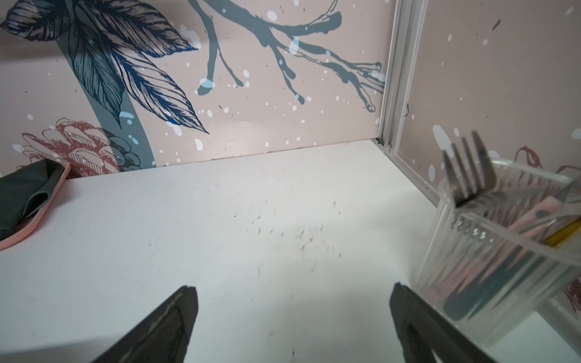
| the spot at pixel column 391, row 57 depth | 43.7 centimetres |
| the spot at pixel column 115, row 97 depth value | 43.9 centimetres |
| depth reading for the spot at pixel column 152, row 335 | 7.1 centimetres |
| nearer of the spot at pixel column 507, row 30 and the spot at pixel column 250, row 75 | the spot at pixel column 507, row 30 |
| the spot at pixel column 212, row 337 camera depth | 18.5 centimetres |
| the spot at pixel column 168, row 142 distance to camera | 48.6 centimetres |
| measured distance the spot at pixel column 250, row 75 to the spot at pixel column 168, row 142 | 24.5 centimetres |
